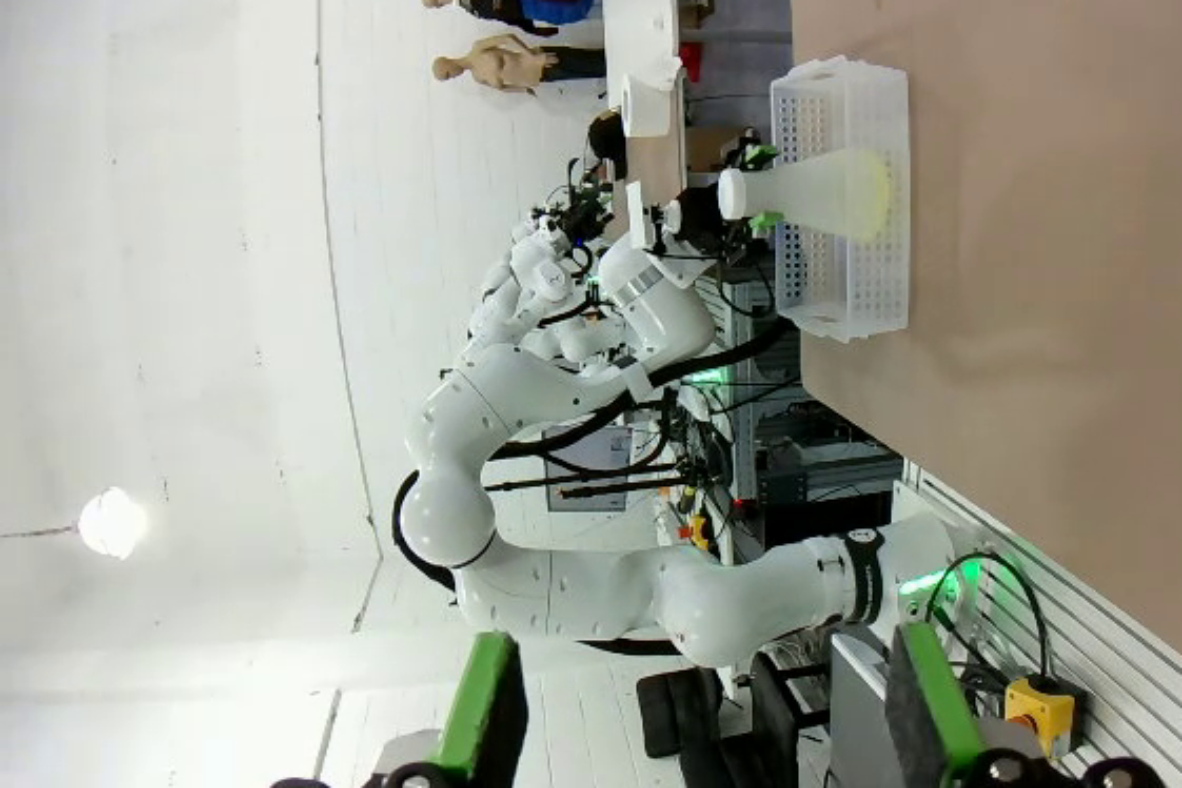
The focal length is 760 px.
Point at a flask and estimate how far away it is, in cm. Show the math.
Position in the image: (837, 188)
Edges: (719, 197), (892, 197)
Apparent span = 892 − 719 = 173 px
True span ≈ 17.6 cm
Depth = focal length × true span / apparent span = 760 × 17.6 / 173 = 77.3 cm
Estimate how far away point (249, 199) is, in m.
4.141
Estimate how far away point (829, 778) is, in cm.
132.1
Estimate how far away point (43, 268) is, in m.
3.902
